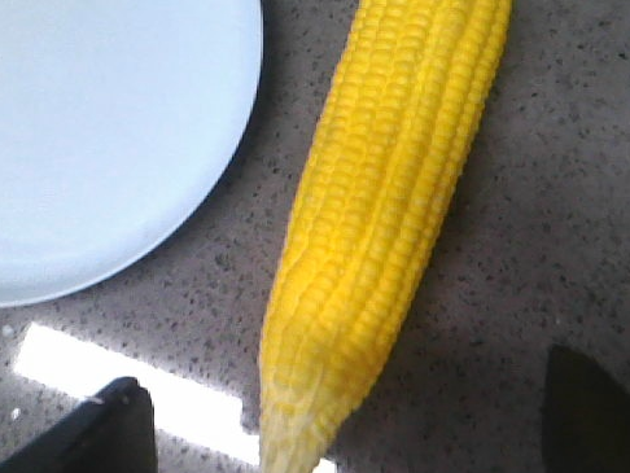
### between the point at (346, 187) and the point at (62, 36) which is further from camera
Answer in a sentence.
As for the point at (346, 187) and the point at (62, 36), the farther away is the point at (62, 36).

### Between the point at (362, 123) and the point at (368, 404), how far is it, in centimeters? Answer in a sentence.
The straight-line distance between the point at (368, 404) and the point at (362, 123) is 10.0 cm.

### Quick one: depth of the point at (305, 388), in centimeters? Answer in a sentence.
Measured from the camera, the point at (305, 388) is 19.2 cm away.

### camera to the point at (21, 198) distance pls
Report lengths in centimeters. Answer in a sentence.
From the lens, the point at (21, 198) is about 24.4 cm away.

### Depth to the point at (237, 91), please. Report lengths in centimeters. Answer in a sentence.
In camera coordinates, the point at (237, 91) has a depth of 23.3 cm.

